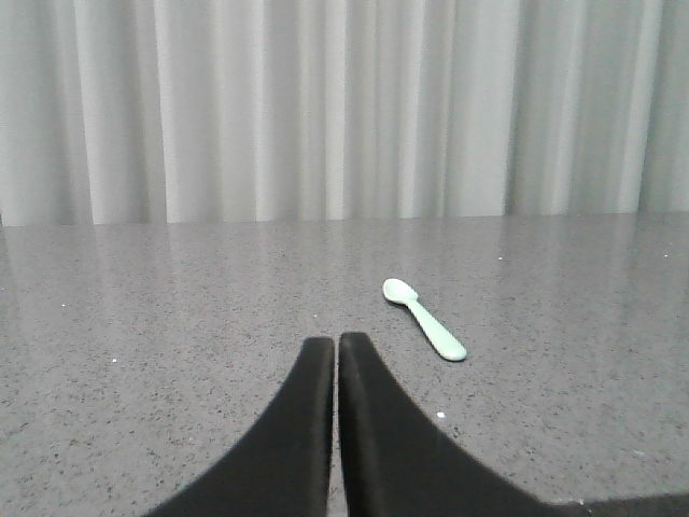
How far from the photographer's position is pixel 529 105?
0.907 metres

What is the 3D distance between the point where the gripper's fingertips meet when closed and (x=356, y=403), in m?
0.034

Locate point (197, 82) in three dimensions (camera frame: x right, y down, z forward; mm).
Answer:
(-215, -243, 849)

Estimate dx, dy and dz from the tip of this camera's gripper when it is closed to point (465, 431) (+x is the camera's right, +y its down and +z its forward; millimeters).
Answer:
(82, 92, 214)

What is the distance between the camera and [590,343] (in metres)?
0.450

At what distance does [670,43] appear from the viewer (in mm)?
896

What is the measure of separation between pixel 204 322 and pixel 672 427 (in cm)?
36.7

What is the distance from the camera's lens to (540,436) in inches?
12.97

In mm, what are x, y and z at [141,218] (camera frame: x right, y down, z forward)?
(-322, -29, 899)

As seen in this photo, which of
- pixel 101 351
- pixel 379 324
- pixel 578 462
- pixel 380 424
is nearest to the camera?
pixel 380 424

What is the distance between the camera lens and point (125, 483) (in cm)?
29.0

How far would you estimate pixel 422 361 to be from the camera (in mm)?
418

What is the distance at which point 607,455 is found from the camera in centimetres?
31.3

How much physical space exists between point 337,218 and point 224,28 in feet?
1.147

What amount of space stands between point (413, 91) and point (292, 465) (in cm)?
83.9

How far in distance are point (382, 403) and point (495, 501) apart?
0.028 meters

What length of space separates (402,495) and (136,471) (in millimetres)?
285

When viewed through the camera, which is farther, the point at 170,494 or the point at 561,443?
the point at 561,443

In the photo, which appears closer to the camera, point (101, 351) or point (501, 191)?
point (101, 351)

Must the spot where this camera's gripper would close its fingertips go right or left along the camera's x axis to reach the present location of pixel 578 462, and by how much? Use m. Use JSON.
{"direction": "right", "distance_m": 0.140}

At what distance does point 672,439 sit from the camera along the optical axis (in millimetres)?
326

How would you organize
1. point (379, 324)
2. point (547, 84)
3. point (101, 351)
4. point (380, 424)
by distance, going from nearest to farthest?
1. point (380, 424)
2. point (101, 351)
3. point (379, 324)
4. point (547, 84)

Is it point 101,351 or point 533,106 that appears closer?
point 101,351

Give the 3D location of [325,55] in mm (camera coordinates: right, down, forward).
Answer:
(-12, -283, 843)

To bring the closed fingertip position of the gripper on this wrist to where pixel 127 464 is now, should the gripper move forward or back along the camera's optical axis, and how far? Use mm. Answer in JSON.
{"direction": "forward", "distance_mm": 185}

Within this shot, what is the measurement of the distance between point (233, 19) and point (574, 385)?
0.709m

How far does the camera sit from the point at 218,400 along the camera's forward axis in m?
0.367
